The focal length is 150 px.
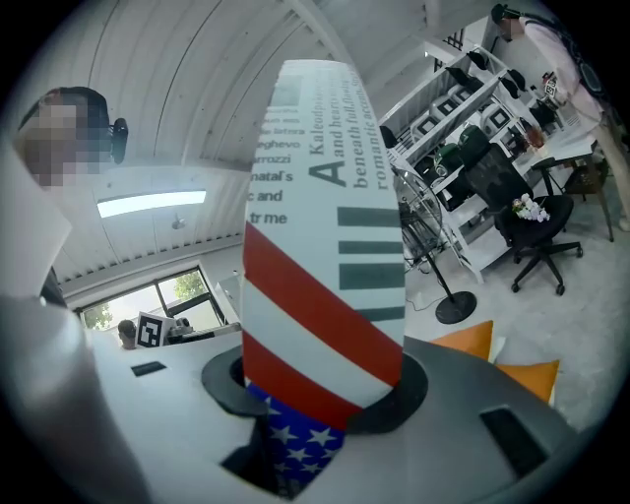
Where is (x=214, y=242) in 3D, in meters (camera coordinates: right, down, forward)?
(-2.269, -0.208, 2.959)

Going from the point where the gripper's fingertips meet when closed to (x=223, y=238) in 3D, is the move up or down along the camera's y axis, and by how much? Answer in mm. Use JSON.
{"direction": "up", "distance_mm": 364}

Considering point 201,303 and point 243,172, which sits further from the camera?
point 201,303

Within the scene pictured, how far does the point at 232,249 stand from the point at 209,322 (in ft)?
5.607

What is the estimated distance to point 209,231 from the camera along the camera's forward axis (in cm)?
267.3

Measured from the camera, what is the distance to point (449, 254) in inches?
61.27

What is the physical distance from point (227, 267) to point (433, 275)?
12.350 feet

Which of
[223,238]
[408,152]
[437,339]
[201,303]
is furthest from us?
[223,238]

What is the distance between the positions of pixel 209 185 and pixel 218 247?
5.179ft

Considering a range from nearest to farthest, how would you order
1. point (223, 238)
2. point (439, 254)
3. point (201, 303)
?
point (439, 254) < point (201, 303) < point (223, 238)

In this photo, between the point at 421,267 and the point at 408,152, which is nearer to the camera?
the point at 408,152

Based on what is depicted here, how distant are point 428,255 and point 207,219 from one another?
3296mm

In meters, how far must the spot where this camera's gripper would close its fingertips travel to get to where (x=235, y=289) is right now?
2.782

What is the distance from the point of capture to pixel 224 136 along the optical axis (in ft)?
4.415

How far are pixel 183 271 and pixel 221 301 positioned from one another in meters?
1.163

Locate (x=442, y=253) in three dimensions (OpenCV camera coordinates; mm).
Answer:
(1685, 21, 1618)

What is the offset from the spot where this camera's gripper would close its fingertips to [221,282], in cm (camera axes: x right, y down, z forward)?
(-164.1, 48.0, 224.4)

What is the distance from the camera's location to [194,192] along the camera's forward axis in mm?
1371

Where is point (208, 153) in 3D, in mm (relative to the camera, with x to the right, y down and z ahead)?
(-1307, -1208, 1381)

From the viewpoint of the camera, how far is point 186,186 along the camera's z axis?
1542mm

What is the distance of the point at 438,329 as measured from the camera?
1.015m

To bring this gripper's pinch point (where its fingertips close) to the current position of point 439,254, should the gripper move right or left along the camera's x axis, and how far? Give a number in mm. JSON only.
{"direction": "right", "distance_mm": 1660}

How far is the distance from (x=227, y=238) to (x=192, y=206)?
4.636 ft

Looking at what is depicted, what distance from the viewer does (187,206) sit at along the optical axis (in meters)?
1.829

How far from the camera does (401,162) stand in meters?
1.168

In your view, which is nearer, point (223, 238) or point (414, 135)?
point (414, 135)

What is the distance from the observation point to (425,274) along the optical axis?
5.807ft
